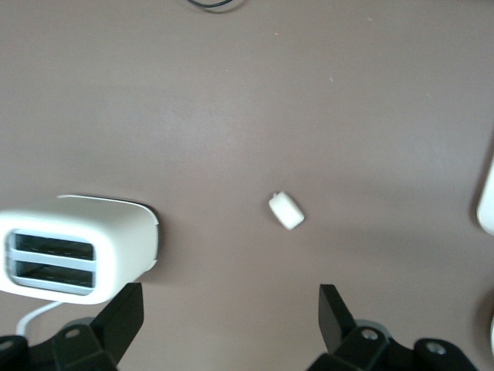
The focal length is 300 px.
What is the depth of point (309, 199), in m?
0.540
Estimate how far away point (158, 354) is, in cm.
60.8
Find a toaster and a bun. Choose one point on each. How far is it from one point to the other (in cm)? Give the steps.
Toaster: pixel (69, 252), depth ≈ 44.8 cm
Bun: pixel (286, 210), depth ≈ 52.3 cm
Difference in the image plane ≈ 34.2 cm
Depth difference = 52.3 − 44.8 = 7.5 cm
Total distance = √(difference in the image plane² + depth difference²) = √(34.2² + 7.5²) = 35.0 cm
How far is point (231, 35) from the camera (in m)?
0.523
